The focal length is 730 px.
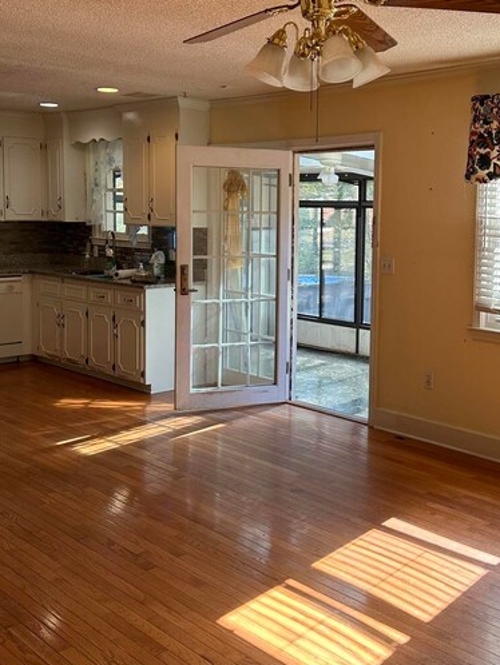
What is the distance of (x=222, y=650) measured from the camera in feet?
8.91

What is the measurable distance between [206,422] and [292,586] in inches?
94.5

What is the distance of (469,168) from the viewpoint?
170 inches

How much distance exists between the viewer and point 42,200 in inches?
305

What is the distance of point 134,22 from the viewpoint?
11.8ft

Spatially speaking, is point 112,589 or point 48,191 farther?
point 48,191

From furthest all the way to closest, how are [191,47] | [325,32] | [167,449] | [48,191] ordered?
1. [48,191]
2. [167,449]
3. [191,47]
4. [325,32]

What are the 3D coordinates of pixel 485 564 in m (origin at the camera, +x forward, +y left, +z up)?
(3.28, -1.06, -1.03)

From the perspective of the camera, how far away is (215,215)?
5.59 metres

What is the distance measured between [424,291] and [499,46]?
167 centimetres

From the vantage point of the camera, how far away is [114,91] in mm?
5914

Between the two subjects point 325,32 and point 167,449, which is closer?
point 325,32

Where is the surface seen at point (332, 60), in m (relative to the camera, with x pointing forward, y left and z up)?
(2.31, -0.27, 0.89)

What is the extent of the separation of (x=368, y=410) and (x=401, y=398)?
415mm

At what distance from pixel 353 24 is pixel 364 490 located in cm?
260

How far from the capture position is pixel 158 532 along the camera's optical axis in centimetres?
366

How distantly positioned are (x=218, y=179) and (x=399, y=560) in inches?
127

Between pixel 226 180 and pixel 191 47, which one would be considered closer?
pixel 191 47

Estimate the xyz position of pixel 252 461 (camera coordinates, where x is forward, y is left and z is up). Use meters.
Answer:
(4.60, -0.02, -0.78)

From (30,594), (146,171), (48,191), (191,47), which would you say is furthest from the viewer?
(48,191)

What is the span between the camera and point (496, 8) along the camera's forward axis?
81.8 inches

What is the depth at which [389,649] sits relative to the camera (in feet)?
8.84

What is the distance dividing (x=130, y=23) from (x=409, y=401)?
9.90 ft
